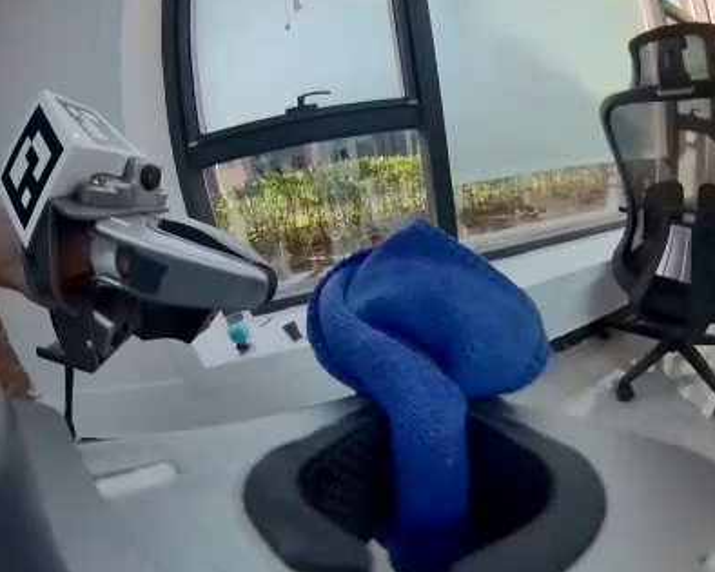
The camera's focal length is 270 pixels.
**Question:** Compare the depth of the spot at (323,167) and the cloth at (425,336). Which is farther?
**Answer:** That would be the spot at (323,167).

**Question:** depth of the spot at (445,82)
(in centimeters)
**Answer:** 87.3 centimeters, roughly.

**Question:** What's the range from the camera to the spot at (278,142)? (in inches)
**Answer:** It's 36.1 inches away.

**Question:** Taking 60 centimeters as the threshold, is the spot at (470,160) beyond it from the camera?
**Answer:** Yes.

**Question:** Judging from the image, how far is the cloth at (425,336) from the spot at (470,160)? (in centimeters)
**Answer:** My estimate is 115.5 centimeters.

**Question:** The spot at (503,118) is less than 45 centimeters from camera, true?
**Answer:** No.

